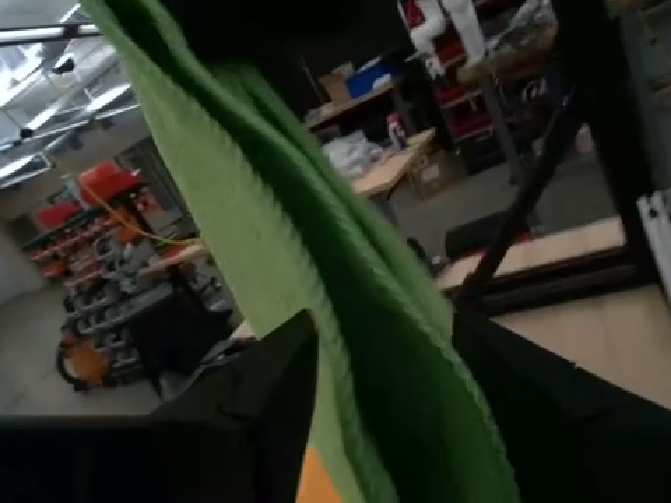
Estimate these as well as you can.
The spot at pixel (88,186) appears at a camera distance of 2.60 m.
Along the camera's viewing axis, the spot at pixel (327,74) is 3.93 m out.
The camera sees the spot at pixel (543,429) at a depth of 0.07 m.
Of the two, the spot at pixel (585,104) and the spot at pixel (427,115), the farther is the spot at pixel (427,115).
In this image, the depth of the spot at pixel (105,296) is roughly 2.90 m.
